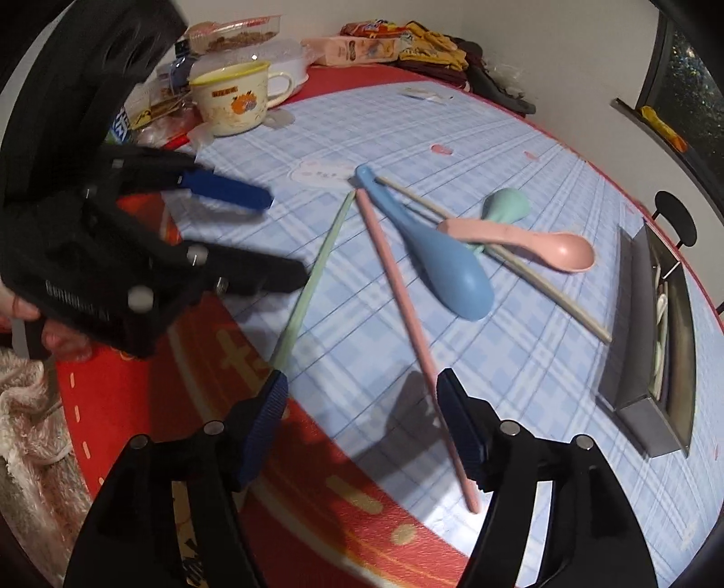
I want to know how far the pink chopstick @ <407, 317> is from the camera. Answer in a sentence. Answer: The pink chopstick @ <407, 317> sits 153 millimeters from the camera.
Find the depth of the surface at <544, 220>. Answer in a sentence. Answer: The distance from the camera to the surface at <544, 220> is 221 millimeters.
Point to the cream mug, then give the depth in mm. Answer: <235, 102>, 231 millimeters
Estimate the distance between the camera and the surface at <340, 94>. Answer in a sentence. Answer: Relative to the camera, the surface at <340, 94> sits at a depth of 367 millimeters.
